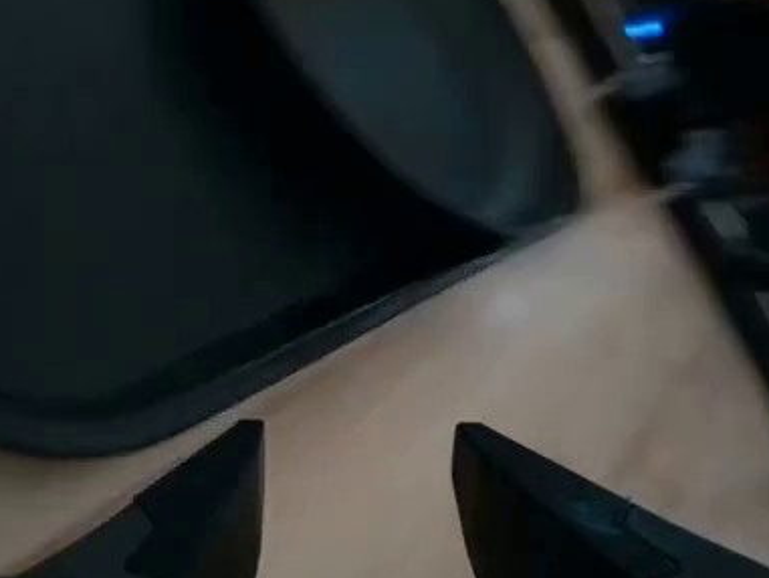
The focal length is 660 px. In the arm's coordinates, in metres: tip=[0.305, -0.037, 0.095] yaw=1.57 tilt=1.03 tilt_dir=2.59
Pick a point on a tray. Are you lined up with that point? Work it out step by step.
Tray: at (21, 275)
Spot straight below the gripper: (105, 542)
Gap right in the image ≈ -0.037 m
Gap up in the image ≈ 0.070 m
Image right, in the arm's axes = (cos(yaw), sin(yaw)) = (cos(1.57), sin(1.57)) = (0.001, 1.000)
Image up, in the arm's axes = (-sin(yaw), cos(yaw)) = (-1.000, 0.001)
Move = gap right · image right + gap up · image up = -0.037 · (0.001, 1.000) + 0.070 · (-1.000, 0.001) = (-0.070, -0.037) m
New position = tip + move = (0.305, -0.037) + (-0.070, -0.037) = (0.235, -0.074) m
Distance to move = √((-0.070)² + (-0.037)²) = 0.079 m
Lined up (within 0.02 m)? 0.079 ≥ 0.02, so no
